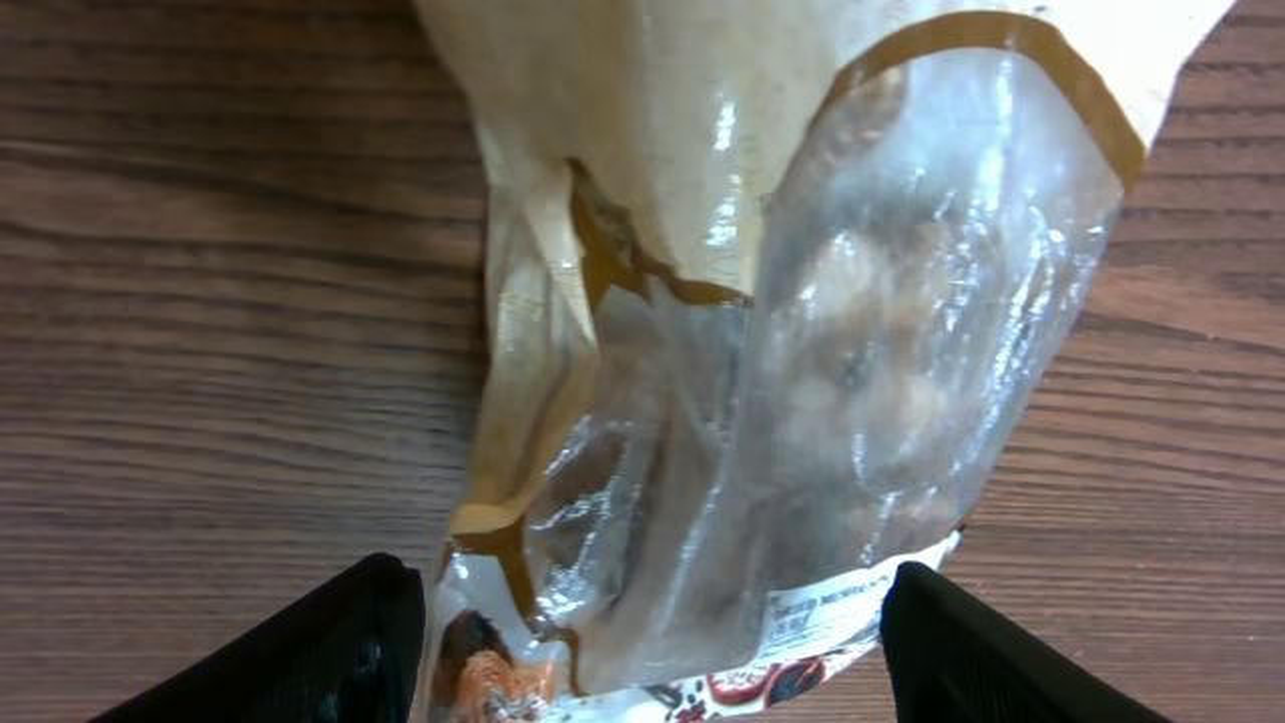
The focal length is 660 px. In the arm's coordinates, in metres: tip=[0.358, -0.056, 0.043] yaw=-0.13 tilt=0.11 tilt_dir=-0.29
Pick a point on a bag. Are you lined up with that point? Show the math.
Bag: at (653, 563)
Spot straight below the gripper: (629, 533)
Gap right in the image: about 0.004 m
Gap up in the image: about -0.006 m
Image right, in the arm's axes = (cos(yaw), sin(yaw)) = (cos(-0.13), sin(-0.13)) = (0.992, -0.130)
Image up, in the arm's axes = (-sin(yaw), cos(yaw)) = (0.130, 0.992)
Move = gap right * image right + gap up * image up = 0.004 * (0.992, -0.130) + (-0.006) * (0.130, 0.992) = (0.003, -0.006) m
Target = tip + move = (0.358, -0.056) + (0.003, -0.006) = (0.361, -0.062) m
Distance to move = sqrt(0.003^2 + (-0.006)^2) = 0.007 m
Lined up (within 0.02 m)? 0.007 < 0.02, so yes
